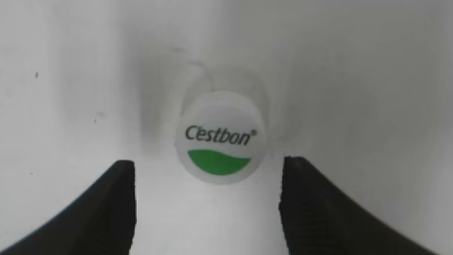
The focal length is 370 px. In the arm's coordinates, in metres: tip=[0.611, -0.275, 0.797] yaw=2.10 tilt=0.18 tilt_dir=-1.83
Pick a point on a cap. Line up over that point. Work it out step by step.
Cap: pixel (220, 134)
Where the gripper would land: (210, 182)
Offset right in the picture ≈ 0.005 m
Offset up in the picture ≈ 0.025 m
Picture right, in the arm's axes = (cos(yaw), sin(yaw)) = (cos(2.10), sin(2.10)) = (-0.505, 0.863)
Picture up, in the arm's axes = (-sin(yaw), cos(yaw)) = (-0.863, -0.505)
Move = offset right · picture right + offset up · picture up = 0.005 · (-0.505, 0.863) + 0.025 · (-0.863, -0.505) = (-0.024, -0.008) m
Target = tip + move = (0.611, -0.275) + (-0.024, -0.008) = (0.587, -0.283) m
Distance to move = √((-0.024)² + (-0.008)²) = 0.025 m
Lined up before moving (within 0.02 m)? 0.025 ≥ 0.02, so no
